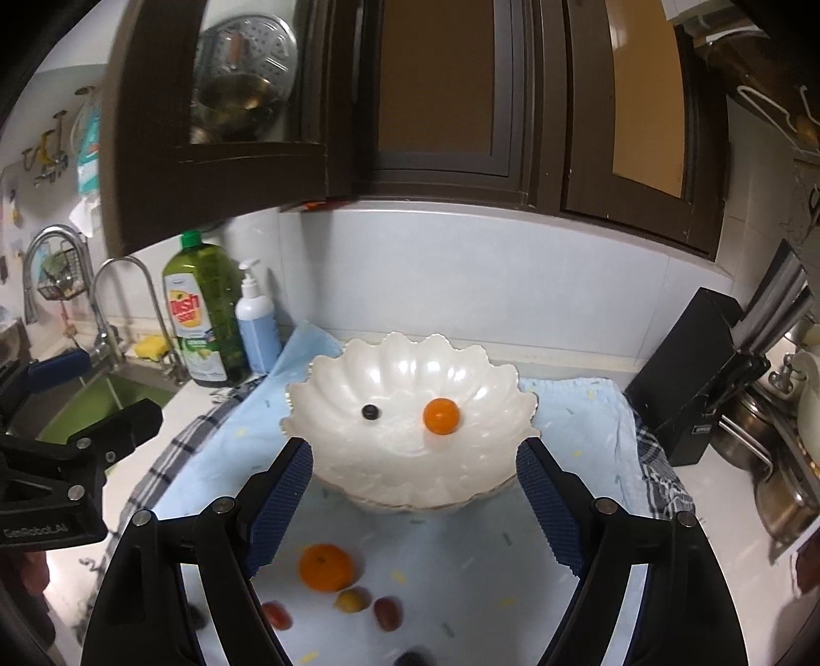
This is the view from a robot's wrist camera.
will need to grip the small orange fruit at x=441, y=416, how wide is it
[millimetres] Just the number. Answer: 46
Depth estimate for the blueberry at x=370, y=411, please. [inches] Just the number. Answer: 15.4
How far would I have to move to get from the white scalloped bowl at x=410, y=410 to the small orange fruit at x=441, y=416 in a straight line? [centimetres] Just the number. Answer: 6.0
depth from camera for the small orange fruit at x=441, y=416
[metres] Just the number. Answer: 0.365
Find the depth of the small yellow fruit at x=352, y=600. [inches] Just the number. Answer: 7.6
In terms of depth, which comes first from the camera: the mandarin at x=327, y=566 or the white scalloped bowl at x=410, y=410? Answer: mandarin
